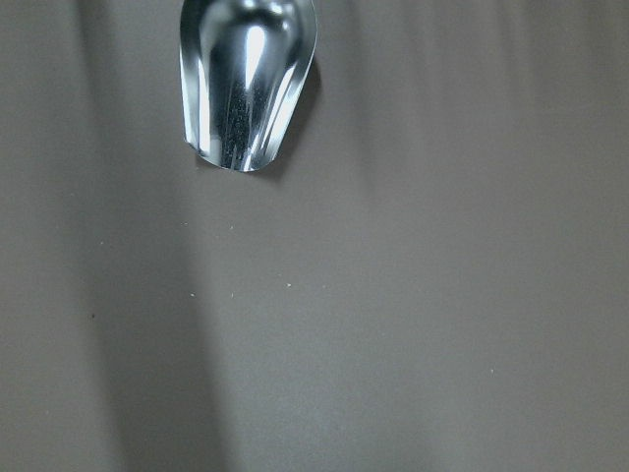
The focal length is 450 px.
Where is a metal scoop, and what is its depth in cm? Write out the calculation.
Position in the image: (248, 49)
Endpoints: (182, 86), (302, 86)
Size in the image = 302 − 182 = 120 px
Real size ≈ 8.6 cm
Depth = focal length × real size ÷ size in the image = 450 × 8.6 ÷ 120 = 32.2 cm
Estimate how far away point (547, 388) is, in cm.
38.0
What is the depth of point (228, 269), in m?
0.361
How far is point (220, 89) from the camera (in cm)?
33.0
